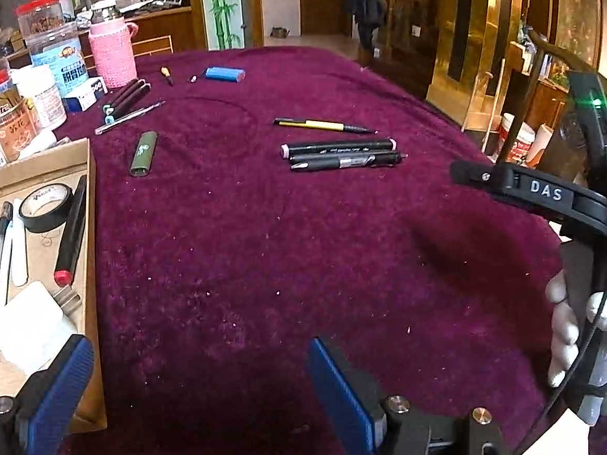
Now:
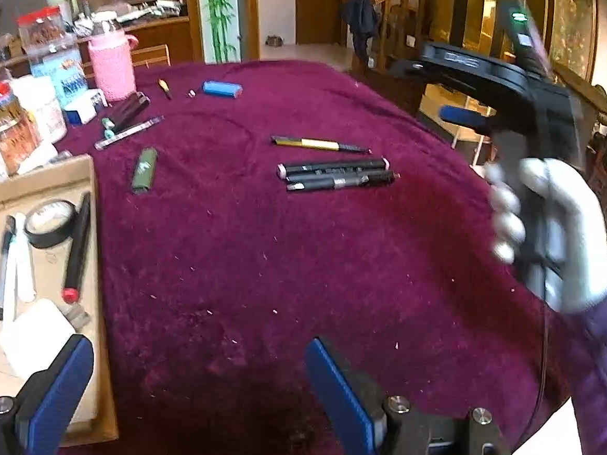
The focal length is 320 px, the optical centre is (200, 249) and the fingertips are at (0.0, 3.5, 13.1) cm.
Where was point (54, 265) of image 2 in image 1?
[48, 249]
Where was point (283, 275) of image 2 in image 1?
[286, 255]
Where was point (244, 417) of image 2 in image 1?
[242, 405]
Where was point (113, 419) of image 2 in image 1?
[103, 407]
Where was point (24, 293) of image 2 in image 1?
[17, 277]
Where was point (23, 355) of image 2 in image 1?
[14, 342]
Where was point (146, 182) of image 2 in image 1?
[145, 164]
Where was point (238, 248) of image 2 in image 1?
[240, 228]
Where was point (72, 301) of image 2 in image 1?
[64, 284]
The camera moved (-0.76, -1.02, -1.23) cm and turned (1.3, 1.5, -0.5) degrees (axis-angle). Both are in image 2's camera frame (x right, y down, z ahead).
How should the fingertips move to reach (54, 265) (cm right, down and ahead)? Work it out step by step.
Same point in image 1: (48, 249)
Lens distortion: too large to triangulate
Depth by eye ≈ 27.0 cm
Right of the camera ≈ -13.3 cm
Down from the camera ≈ 1.5 cm
Offset = (right, down, depth) − fingertips = (-13.3, 1.5, 27.0) − (0.0, 3.5, 13.1) = (-13.3, -2.0, 13.9) cm
Between the fingers? no
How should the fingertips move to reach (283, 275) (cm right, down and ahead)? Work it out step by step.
Same point in image 1: (286, 255)
Lens distortion: small
Corrected for the turn = (286, 255) rotated by (-1.3, -1.5, 0.5) degrees = (277, 263)
Disparity in y = 263 − 275 = -12 px
Pixels from centre = 263 − 249 = 14 px
Depth = (focal length × move down − pixels from centre × move ahead) ÷ disparity = (320 × (-1.02) − 14 × (-1.23)) ÷ (-12) = (-326.4 − (-17.22)) ÷ (-12) = -309.18 ÷ (-12) = 25.8 cm
Right of the camera = (x − centre x) × depth ÷ focal length = (283 − 200) × 25.8 ÷ 320 = 6.7 cm
Down from the camera = (y − centre y) × depth ÷ focal length = (275 − 249) × 25.8 ÷ 320 = 2.1 cm
Offset = (right, down, depth) − fingertips = (6.7, 2.1, 25.8) − (0.0, 3.5, 13.1) = (6.7, -1.4, 12.7) cm
Between the fingers? no
